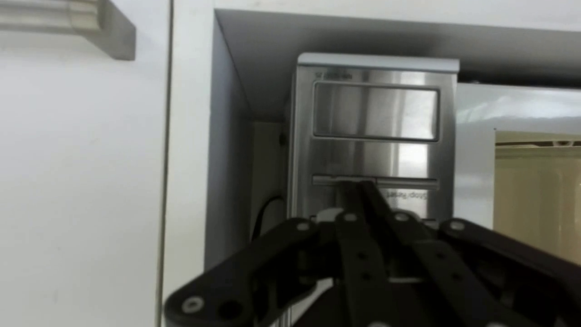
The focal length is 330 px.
**Question:** Tell me the width of the large rectangular button located at (376, 111) in the real world. (Unit: mm)
**Answer:** Around 27 millimeters.

**Question:** Of the two, the narrow bar button located at (408, 183) and the cabinet handle located at (49, 17), which is closest to the camera?
**Answer:** The cabinet handle.

**Question:** What is the true length of the large rectangular button located at (376, 111), not its size in pixels (mm)?
**Answer:** Around 67 millimeters.

**Question:** Say the depth of the large rectangular button located at (376, 111). (Unit: mm)
**Answer:** Around 175 millimeters.

